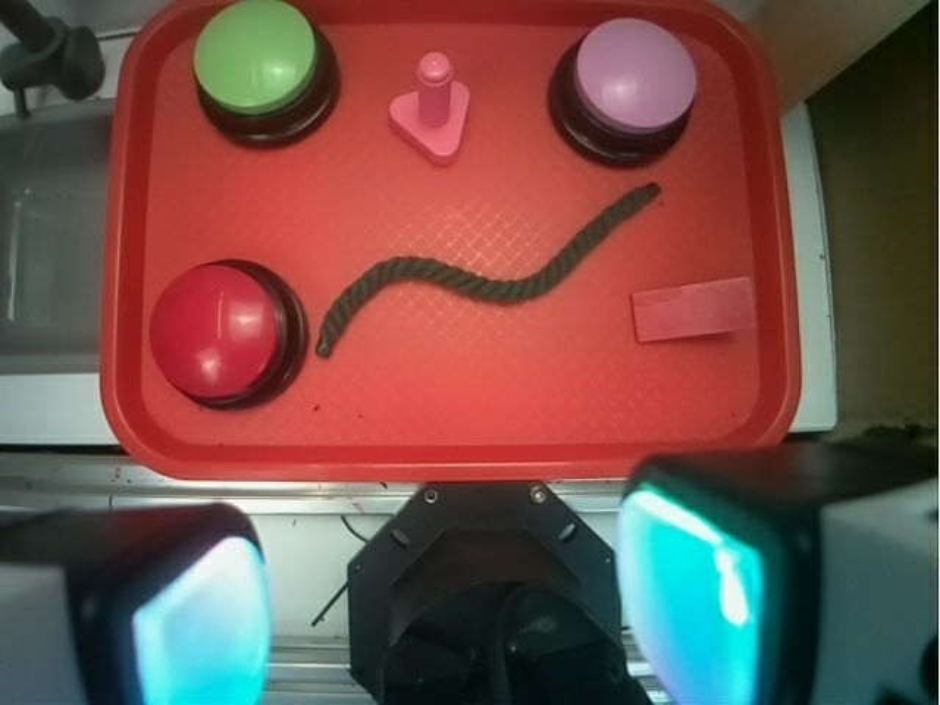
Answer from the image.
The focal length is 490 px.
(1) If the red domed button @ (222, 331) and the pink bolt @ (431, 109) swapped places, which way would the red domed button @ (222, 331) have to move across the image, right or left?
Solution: Right.
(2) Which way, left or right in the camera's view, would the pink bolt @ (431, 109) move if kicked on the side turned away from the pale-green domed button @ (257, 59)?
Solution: Left.
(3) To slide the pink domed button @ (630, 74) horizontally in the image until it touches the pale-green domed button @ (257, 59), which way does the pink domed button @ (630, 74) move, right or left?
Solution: Left.
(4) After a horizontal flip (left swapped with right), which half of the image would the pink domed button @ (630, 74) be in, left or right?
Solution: Left.
